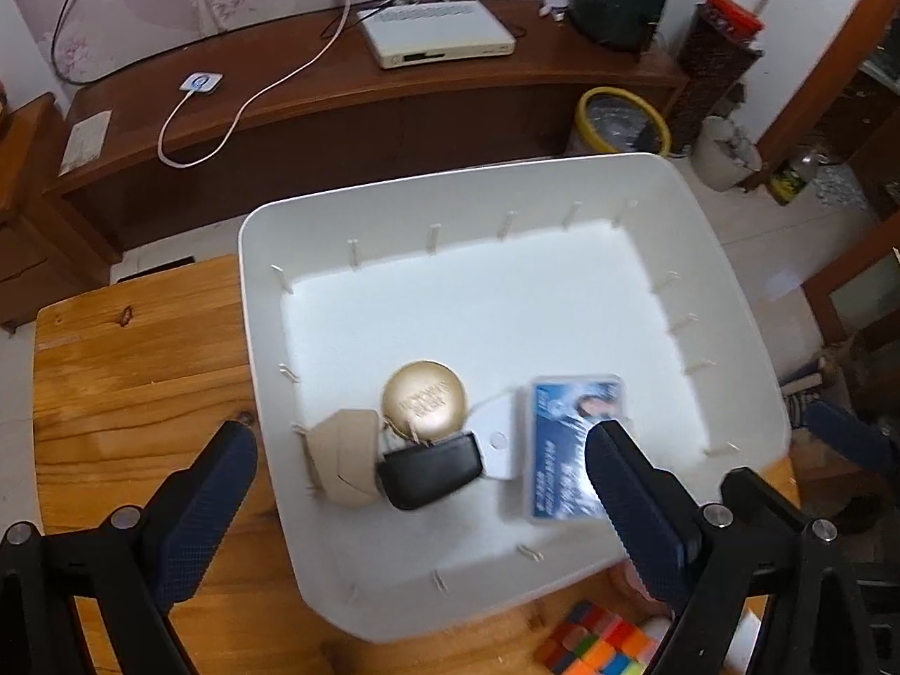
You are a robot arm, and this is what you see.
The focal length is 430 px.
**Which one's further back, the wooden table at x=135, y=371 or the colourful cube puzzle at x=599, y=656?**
the wooden table

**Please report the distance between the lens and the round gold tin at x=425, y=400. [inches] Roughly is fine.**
10 inches

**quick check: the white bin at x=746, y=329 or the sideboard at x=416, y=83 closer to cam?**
the white bin

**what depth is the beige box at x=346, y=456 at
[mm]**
229 millimeters

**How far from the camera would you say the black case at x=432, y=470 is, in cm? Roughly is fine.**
22 centimeters

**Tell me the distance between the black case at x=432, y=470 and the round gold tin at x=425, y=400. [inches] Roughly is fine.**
2 inches

